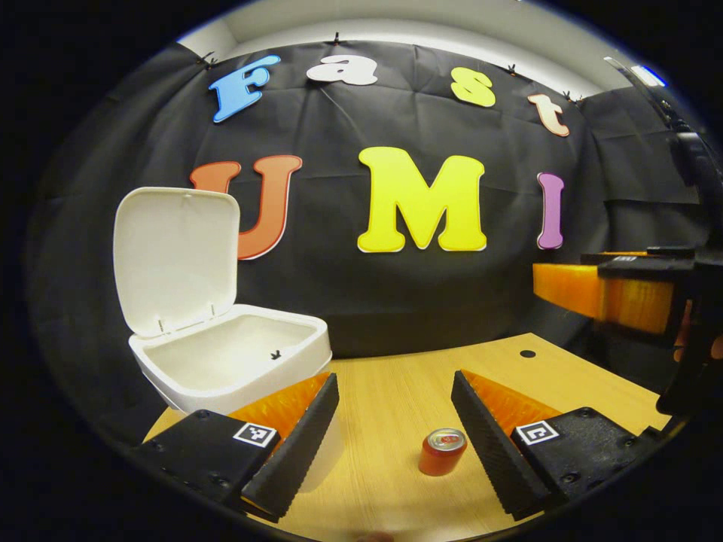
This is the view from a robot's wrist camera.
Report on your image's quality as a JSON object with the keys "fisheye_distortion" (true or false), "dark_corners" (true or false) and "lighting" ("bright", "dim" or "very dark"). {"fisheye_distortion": true, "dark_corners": true, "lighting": "bright"}
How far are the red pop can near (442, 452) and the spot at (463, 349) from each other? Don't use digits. four hundred sixty-nine millimetres
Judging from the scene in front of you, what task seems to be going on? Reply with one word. Grasping
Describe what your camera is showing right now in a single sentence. A fisheye view shows two orange-and-black gripper fingers over a light wooden table with a small red can and an open white bin, in front of a black cloth backdrop decorated with colourful letters.
